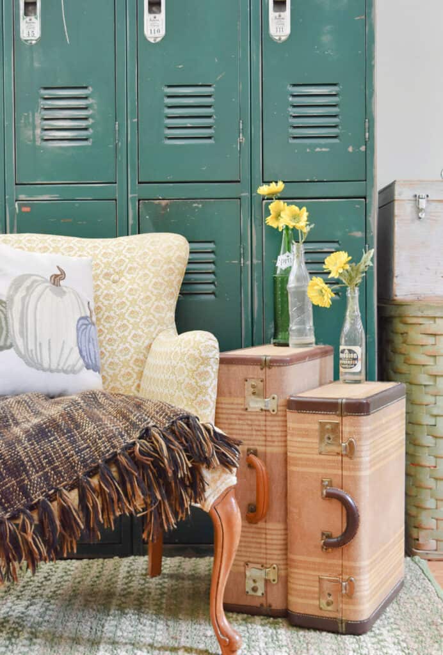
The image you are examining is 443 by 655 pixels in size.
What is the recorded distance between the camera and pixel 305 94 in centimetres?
202

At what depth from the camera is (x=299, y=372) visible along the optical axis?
157 centimetres

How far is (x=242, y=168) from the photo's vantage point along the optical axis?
6.66 ft

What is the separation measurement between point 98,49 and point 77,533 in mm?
1480

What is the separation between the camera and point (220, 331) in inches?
80.6

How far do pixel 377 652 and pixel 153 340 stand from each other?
892 millimetres

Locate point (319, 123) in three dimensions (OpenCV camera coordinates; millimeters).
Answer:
(292, -606, 2027)

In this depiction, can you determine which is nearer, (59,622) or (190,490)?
(190,490)

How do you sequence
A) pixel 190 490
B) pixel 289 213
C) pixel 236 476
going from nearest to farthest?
pixel 190 490 < pixel 236 476 < pixel 289 213

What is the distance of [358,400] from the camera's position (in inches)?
56.2

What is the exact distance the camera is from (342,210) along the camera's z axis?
2021 mm

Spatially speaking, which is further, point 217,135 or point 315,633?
point 217,135

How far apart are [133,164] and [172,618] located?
1257mm

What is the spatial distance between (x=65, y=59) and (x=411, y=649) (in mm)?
1803

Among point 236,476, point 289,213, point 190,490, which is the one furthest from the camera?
point 289,213

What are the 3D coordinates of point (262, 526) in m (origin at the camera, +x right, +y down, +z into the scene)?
(0.09, 0.44, 1.50)

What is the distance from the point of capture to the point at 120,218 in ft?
6.72

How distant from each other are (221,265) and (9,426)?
3.24 feet

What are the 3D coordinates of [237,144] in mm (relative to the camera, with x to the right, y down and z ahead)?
(49, -547, 2033)

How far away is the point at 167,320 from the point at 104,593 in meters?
0.71

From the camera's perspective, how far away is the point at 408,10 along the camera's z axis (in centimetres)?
259

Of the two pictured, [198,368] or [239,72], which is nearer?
[198,368]

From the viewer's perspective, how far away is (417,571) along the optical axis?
183 cm
